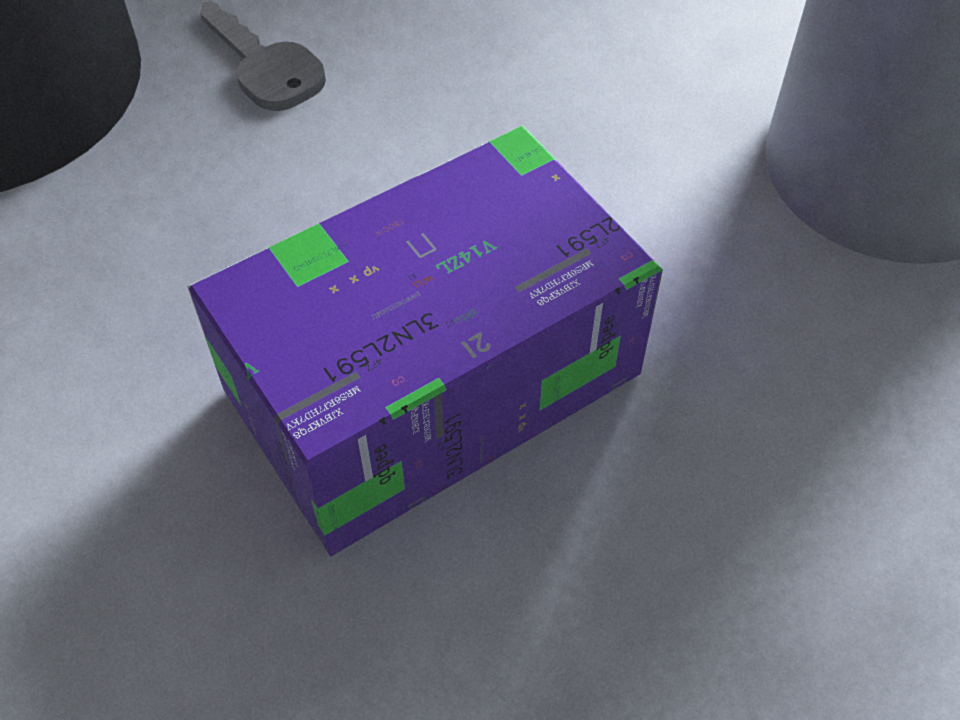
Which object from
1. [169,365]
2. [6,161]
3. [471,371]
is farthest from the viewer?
[6,161]

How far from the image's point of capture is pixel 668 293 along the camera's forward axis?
0.880 feet

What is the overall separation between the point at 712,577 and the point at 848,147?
0.339ft

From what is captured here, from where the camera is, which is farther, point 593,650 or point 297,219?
point 297,219

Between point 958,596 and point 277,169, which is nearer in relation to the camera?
point 958,596

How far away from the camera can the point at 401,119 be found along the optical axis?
30.2 centimetres

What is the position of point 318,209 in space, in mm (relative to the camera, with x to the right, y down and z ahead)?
(-41, -38, 283)

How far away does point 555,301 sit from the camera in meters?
0.217

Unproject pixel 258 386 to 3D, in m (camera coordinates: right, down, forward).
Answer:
(-0.041, 0.005, 0.207)

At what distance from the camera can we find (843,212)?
10.57 inches

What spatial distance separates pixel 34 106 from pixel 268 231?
0.064m

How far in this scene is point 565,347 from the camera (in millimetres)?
223

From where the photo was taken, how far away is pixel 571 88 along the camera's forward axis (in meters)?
0.308

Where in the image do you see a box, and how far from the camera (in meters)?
(427, 332), 0.213 meters

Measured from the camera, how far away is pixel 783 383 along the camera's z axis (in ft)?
0.832

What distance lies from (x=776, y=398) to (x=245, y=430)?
11.9 centimetres

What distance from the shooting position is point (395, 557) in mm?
230
